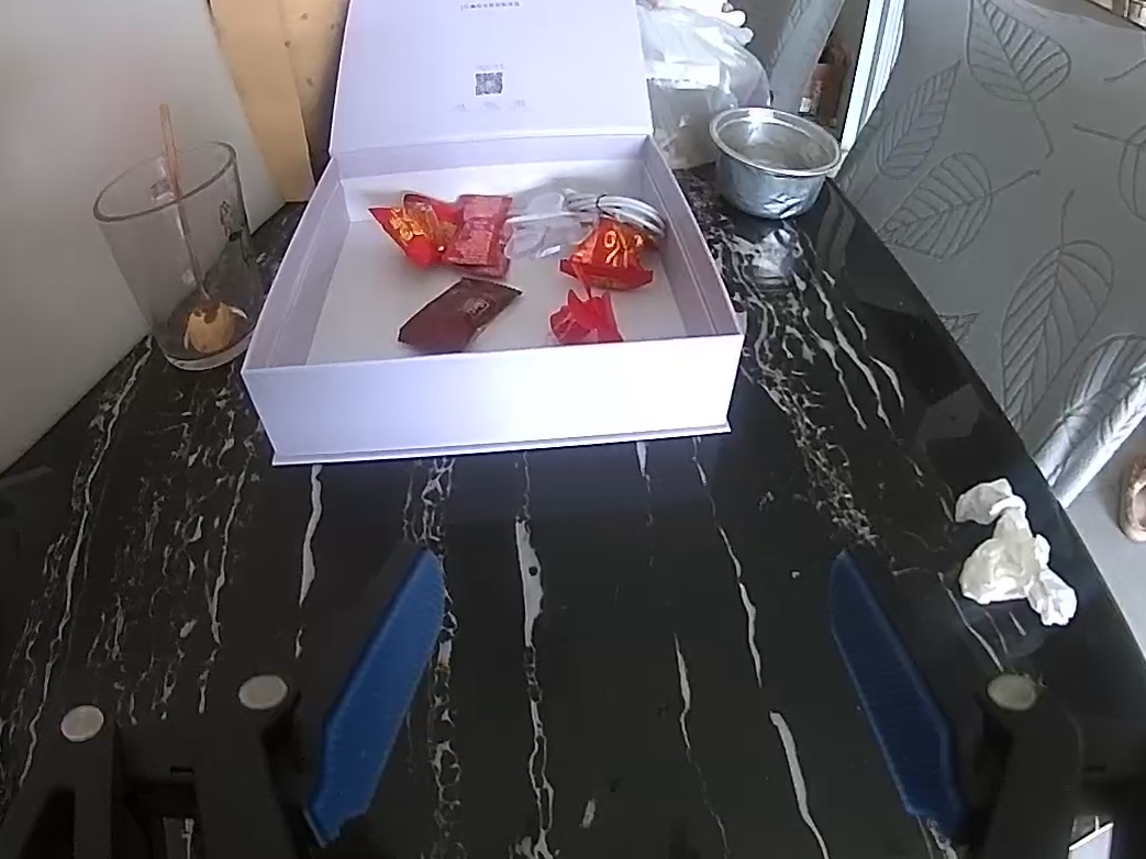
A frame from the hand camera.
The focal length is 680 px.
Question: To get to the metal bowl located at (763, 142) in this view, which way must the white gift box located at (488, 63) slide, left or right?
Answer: right

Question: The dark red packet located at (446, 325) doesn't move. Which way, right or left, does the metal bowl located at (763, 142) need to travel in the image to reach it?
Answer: left

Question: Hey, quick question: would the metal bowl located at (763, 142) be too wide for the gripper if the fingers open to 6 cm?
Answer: yes

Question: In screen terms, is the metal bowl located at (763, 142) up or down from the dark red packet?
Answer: up

